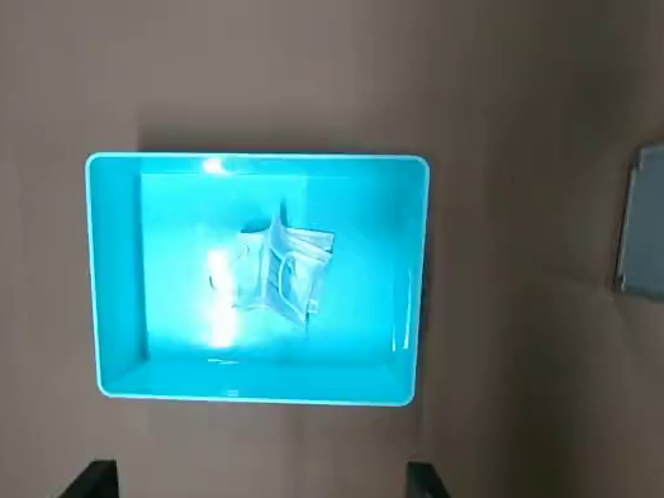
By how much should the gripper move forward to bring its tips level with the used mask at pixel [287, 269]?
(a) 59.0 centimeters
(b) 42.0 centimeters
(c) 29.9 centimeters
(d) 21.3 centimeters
b
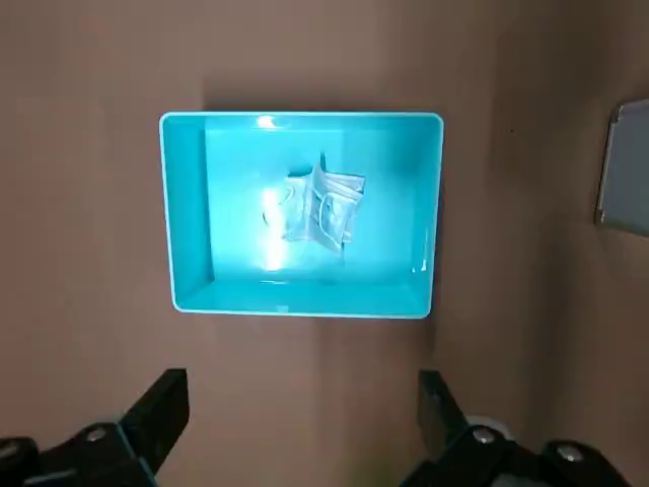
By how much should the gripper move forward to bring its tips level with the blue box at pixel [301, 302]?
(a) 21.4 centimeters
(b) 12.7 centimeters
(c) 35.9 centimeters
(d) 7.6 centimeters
c
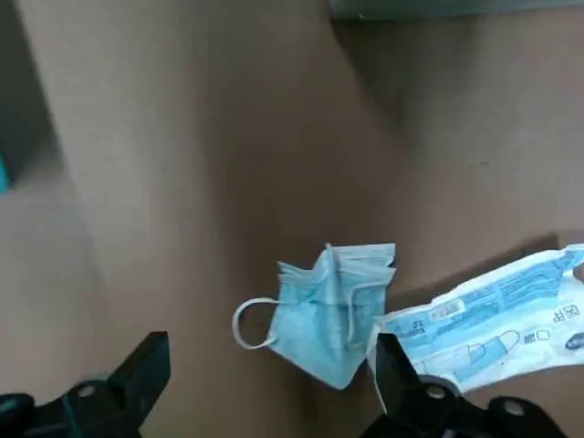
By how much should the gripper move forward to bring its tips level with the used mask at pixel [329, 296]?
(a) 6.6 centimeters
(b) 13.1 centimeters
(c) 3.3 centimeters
b
